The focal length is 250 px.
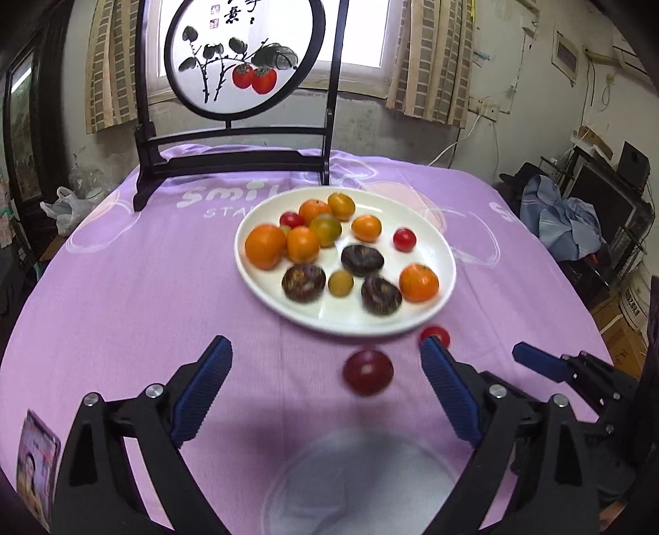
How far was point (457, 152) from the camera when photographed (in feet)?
3.22

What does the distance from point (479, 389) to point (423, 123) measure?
3.749 ft

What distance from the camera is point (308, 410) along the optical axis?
176 mm

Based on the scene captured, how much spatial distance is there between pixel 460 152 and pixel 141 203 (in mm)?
1230

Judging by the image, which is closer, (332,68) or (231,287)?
(231,287)

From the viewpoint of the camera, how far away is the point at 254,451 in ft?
0.48

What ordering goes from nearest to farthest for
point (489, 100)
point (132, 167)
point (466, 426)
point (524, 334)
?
point (466, 426) < point (524, 334) < point (489, 100) < point (132, 167)

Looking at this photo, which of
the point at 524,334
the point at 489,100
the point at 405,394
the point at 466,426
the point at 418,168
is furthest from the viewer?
the point at 489,100

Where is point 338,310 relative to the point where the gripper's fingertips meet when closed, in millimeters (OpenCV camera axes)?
(12, 3, 112)

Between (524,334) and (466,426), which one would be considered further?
(524,334)

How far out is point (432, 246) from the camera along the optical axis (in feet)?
1.02

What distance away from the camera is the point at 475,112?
0.85 metres

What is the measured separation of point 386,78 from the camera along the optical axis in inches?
31.18

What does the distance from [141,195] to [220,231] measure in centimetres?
21.6

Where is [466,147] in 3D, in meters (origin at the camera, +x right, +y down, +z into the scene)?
(0.670, -0.587, 0.963)

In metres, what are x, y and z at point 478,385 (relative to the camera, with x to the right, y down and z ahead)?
(0.055, 0.041, 0.073)

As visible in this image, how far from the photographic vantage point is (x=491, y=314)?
259 millimetres

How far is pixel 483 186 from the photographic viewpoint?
0.53 m

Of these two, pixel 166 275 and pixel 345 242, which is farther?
pixel 345 242

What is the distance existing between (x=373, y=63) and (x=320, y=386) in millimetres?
1151

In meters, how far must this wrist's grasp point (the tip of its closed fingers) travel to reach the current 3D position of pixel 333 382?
0.09

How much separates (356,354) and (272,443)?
95 millimetres

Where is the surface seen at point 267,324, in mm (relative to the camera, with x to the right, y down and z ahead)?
(-55, 50, 229)

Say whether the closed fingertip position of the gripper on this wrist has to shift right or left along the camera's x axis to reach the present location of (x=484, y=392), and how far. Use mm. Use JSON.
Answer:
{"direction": "right", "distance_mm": 56}

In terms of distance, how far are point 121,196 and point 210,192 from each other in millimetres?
205

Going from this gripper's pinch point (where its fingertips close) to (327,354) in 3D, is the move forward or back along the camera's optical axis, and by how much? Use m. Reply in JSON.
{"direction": "forward", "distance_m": 0.083}

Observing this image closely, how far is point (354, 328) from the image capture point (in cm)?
19.5
